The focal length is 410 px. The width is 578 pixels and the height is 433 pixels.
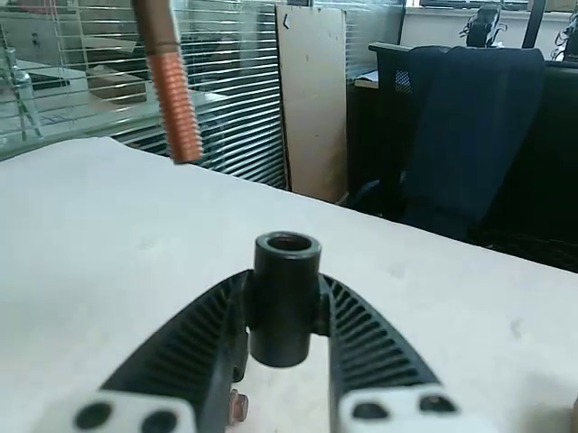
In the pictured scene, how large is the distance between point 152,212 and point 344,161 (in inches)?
47.14

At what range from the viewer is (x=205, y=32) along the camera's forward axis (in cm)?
95.3

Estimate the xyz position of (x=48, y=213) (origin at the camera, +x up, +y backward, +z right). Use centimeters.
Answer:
(0.4, -50.8, -31.0)

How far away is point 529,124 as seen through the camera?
46.9cm

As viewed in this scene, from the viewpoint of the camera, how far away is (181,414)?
72mm

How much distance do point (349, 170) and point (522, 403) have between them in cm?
145.7

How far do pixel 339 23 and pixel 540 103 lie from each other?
1.001 meters

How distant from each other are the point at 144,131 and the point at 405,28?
160.2 cm

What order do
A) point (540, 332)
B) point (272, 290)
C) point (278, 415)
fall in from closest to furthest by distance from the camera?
1. point (272, 290)
2. point (278, 415)
3. point (540, 332)

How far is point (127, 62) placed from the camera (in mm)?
866

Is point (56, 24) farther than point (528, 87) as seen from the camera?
Yes

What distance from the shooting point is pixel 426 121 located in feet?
1.686

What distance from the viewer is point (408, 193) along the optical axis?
54.9 centimetres

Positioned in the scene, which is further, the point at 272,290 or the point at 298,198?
the point at 298,198

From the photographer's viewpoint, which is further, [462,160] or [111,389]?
[462,160]

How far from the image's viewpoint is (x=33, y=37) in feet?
2.336

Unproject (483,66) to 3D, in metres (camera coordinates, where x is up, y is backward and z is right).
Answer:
(0.171, -0.465, 0.211)

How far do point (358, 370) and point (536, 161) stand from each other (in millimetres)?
567

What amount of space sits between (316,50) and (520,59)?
2.900 ft

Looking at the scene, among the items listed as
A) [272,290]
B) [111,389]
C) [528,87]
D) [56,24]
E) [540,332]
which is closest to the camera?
[111,389]

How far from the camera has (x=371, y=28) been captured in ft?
5.494

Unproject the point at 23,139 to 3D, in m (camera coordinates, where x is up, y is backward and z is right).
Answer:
(0.138, -0.729, -0.489)

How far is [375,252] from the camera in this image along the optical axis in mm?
459
